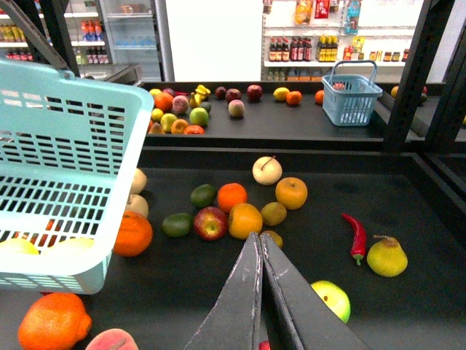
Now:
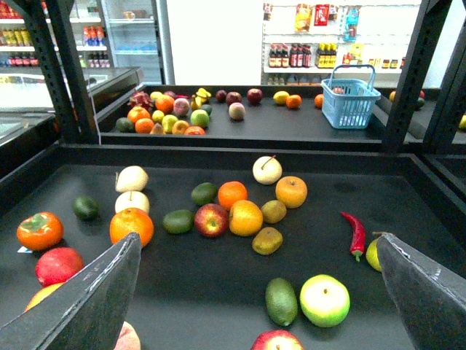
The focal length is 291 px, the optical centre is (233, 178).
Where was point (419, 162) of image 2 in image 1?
[421, 161]
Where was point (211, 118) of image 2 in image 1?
[210, 116]
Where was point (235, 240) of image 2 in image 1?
[235, 243]
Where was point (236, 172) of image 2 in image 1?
[235, 172]
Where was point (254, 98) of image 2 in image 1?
[254, 95]
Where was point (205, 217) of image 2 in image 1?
[204, 221]
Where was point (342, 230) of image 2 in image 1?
[343, 232]
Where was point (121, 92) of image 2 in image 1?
hidden
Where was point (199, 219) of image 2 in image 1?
[199, 223]
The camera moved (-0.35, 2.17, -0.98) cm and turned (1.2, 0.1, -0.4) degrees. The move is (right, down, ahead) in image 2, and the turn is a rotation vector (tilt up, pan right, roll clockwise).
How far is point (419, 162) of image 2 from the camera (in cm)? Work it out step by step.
In image 1: (421, 161)
Lens distortion: small
With the camera's turn undone = (421, 161) rotated by (-1.2, -0.1, 0.4) degrees = (420, 168)
Disparity in y = 168 - 162 = 6 px, too small to triangulate
Estimated depth ≈ 94.5 cm
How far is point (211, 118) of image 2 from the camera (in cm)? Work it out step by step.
In image 1: (210, 116)
Lens distortion: small
With the camera's turn undone = (210, 116) rotated by (-1.2, -0.1, 0.4) degrees = (210, 122)
Disparity in y = 122 - 118 = 4 px, too small to triangulate
Estimated depth ≈ 160.8 cm
